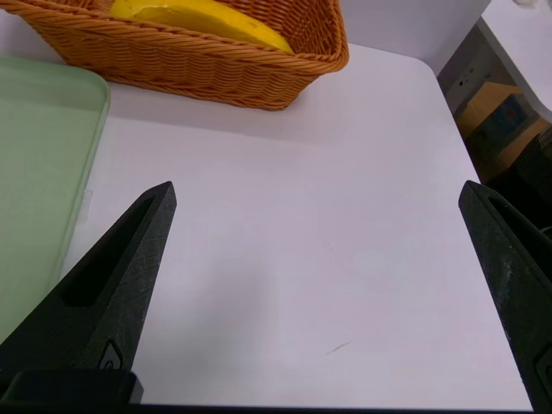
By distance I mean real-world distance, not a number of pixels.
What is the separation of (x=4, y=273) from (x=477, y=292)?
371 millimetres

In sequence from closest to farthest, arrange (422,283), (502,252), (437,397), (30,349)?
(30,349) → (502,252) → (437,397) → (422,283)

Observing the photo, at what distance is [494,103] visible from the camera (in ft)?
5.550

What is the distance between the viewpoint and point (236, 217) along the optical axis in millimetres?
315

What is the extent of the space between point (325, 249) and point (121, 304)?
0.823 ft

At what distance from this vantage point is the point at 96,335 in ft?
0.222

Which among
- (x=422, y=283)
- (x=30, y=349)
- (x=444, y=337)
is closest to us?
(x=30, y=349)

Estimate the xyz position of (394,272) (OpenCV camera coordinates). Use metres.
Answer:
(0.103, 0.057, 0.321)

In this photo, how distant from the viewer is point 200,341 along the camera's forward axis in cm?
25.3

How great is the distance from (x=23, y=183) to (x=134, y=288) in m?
0.256

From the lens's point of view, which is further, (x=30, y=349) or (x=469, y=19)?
(x=469, y=19)

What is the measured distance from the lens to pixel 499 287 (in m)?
0.094

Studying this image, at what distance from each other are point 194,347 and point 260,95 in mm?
240

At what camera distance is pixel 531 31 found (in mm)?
705

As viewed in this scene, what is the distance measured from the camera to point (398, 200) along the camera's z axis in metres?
0.370

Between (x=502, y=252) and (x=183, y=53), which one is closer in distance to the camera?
(x=502, y=252)

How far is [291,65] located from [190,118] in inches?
4.50

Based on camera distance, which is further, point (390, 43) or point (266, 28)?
point (390, 43)

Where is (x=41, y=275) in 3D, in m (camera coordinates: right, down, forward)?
(-0.157, 0.046, 0.252)

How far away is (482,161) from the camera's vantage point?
1584 millimetres

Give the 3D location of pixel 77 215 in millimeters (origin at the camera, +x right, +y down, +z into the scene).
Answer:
(-149, 6, 282)

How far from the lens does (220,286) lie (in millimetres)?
278

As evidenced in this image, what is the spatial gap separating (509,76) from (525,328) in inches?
36.60
